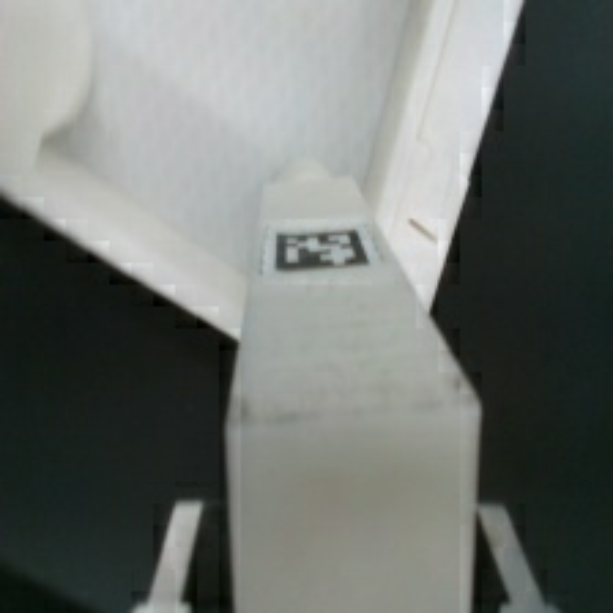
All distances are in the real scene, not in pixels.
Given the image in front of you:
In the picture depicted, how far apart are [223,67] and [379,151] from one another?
6.1cm

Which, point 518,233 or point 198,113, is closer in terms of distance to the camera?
point 198,113

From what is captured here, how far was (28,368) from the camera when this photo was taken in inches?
6.99

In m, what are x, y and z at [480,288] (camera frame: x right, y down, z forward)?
(0.074, -0.003, 0.188)

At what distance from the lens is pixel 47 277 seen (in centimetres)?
17.2

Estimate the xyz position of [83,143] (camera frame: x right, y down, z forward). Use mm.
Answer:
(-85, -33, 162)

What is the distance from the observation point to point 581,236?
189 millimetres

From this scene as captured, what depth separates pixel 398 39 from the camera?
0.17m

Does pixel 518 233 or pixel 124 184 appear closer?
pixel 124 184

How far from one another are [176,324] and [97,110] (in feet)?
0.18

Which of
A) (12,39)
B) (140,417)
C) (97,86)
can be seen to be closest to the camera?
(12,39)

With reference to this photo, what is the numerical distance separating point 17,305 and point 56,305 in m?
0.01

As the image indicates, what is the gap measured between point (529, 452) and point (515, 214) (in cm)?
6.6

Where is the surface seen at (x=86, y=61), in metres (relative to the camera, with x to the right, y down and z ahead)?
(-0.078, -0.047, 0.151)

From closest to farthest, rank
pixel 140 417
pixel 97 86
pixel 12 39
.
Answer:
pixel 12 39 < pixel 97 86 < pixel 140 417

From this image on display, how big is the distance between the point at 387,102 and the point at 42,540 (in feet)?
0.59

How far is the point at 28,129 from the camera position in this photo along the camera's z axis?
13.2cm

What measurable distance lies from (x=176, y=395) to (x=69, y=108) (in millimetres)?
75

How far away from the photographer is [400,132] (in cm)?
14.7

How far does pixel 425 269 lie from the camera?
0.509ft

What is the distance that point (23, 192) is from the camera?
0.453 feet

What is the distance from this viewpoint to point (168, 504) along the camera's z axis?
194mm
